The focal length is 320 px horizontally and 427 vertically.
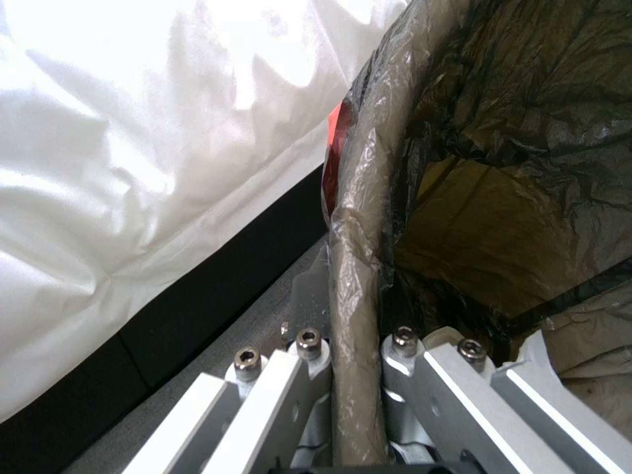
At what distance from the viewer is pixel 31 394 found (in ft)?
0.87

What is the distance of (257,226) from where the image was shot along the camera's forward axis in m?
0.42

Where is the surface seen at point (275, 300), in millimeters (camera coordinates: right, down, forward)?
(-56, 62, 459)

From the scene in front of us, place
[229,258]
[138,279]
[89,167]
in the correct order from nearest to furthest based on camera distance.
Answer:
[89,167] → [138,279] → [229,258]

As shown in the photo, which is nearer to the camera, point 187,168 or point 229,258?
point 187,168

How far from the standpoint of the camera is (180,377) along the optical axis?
40.2 centimetres

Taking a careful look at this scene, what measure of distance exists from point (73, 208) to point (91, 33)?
81 millimetres

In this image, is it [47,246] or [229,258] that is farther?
[229,258]

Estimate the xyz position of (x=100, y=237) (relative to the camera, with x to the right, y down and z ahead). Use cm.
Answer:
(-15.0, -0.3, 22.3)

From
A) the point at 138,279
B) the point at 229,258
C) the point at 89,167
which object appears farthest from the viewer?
the point at 229,258

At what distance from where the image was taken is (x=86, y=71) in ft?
0.60

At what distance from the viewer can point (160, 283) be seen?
31.9 cm

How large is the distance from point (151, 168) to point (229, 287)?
209 mm

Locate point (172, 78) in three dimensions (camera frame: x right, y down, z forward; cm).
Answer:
(-9.5, -8.2, 21.2)

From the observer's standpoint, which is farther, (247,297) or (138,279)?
(247,297)

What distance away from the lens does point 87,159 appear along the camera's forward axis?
0.20 meters

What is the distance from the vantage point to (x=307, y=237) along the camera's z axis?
0.49m

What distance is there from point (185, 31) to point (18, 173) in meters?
0.11

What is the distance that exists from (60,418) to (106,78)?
0.884 feet

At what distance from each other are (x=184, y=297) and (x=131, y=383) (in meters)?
0.09

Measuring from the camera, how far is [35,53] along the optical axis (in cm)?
16.9

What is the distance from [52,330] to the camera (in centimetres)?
25.1

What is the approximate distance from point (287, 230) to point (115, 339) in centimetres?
22.8
